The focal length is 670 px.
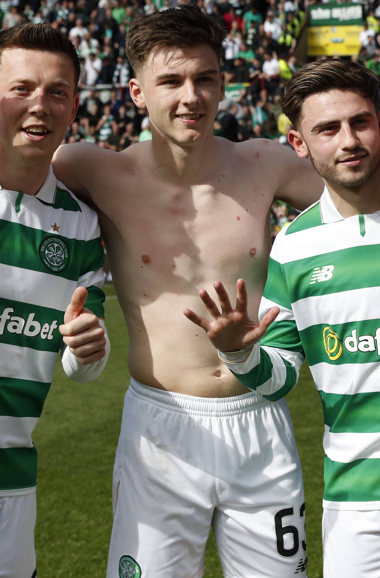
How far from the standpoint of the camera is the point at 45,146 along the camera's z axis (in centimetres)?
221

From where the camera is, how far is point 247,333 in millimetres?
2034

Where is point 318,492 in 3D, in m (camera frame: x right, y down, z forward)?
(0.82, 1.30, 4.27)

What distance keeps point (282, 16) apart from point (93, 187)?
16.3m

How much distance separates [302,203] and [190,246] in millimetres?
472

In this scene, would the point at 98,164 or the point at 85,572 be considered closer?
the point at 98,164

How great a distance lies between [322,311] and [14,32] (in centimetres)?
140

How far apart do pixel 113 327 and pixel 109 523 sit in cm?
484

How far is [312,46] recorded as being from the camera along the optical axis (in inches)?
682

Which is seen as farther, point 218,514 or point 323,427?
point 323,427

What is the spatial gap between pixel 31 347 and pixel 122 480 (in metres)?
0.64

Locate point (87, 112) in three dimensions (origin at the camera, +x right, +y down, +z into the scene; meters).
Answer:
(-2.55, -4.42, 16.75)

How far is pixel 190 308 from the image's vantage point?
2.52 metres

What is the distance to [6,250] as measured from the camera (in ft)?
7.13

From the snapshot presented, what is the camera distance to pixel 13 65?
7.31 feet

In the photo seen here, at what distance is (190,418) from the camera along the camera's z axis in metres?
2.44

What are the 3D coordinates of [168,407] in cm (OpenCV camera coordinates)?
(-8, 43, 246)

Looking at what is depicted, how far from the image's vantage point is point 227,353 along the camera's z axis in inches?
82.0

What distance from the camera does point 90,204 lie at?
2.59m

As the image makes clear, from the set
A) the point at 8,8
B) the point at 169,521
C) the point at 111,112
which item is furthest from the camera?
the point at 8,8

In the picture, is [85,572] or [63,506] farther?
[63,506]

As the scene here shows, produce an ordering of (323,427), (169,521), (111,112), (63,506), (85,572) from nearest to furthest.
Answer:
(169,521)
(85,572)
(63,506)
(323,427)
(111,112)

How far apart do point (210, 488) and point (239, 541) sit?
218mm
